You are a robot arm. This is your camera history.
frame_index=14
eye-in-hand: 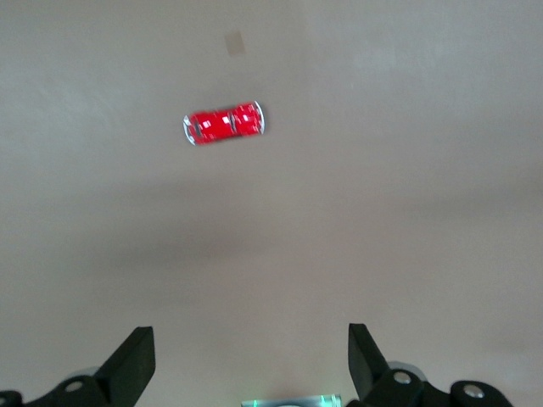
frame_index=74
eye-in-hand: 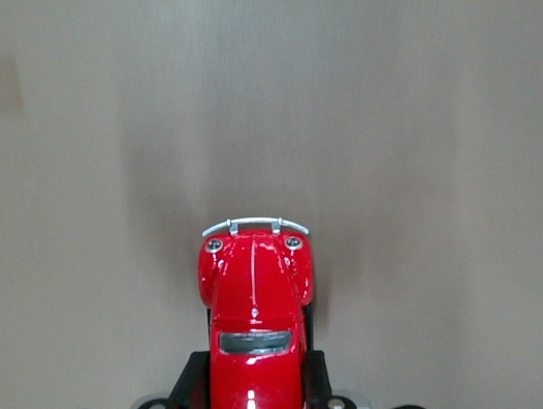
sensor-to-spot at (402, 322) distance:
17.1cm
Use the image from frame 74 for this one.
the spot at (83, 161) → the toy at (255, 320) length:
9.7cm
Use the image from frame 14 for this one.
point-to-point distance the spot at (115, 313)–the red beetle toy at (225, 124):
39.3cm
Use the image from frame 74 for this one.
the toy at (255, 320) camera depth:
13.6cm
